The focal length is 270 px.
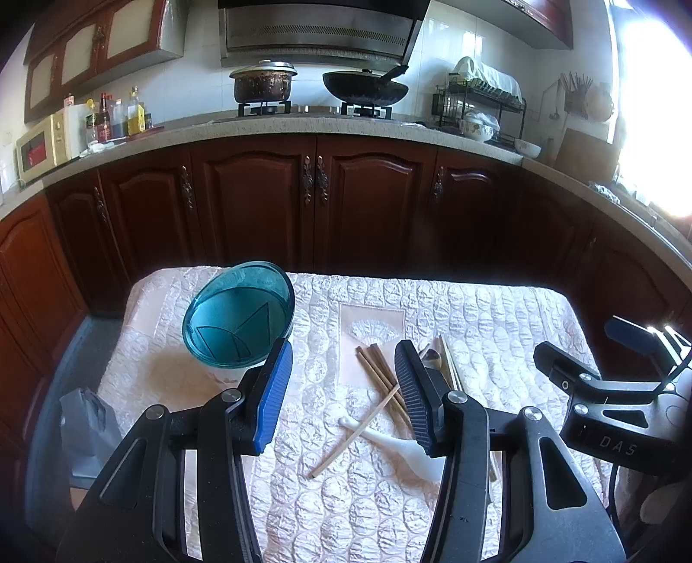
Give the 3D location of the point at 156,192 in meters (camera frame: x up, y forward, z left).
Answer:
(0.303, 0.691, 0.619)

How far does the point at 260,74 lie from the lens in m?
0.661

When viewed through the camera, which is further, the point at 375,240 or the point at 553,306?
the point at 375,240

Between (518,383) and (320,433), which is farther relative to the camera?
(518,383)

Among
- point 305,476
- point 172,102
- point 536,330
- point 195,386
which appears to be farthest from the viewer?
point 172,102

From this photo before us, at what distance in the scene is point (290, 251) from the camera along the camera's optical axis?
0.920m

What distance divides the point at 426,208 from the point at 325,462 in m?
0.854

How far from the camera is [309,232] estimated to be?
886mm

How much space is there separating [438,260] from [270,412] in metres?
1.040

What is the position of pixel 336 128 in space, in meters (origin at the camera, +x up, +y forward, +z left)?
(0.445, 0.676, 0.017)

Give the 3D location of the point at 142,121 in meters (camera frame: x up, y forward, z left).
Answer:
(0.713, 0.756, 0.881)

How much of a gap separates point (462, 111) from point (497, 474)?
1.315 meters

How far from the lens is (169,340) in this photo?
1.095 ft

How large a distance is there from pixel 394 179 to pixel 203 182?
61.7 centimetres

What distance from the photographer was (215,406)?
0.074m

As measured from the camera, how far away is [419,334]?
393 mm

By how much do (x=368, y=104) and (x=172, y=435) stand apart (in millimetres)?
1070

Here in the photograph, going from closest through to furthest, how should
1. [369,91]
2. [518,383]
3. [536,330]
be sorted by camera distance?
[518,383] < [536,330] < [369,91]

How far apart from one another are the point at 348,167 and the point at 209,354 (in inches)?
27.29

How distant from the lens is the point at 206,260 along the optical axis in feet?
2.894

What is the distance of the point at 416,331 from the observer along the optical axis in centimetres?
39.5

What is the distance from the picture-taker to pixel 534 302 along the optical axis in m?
0.415

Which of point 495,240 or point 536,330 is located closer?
point 536,330
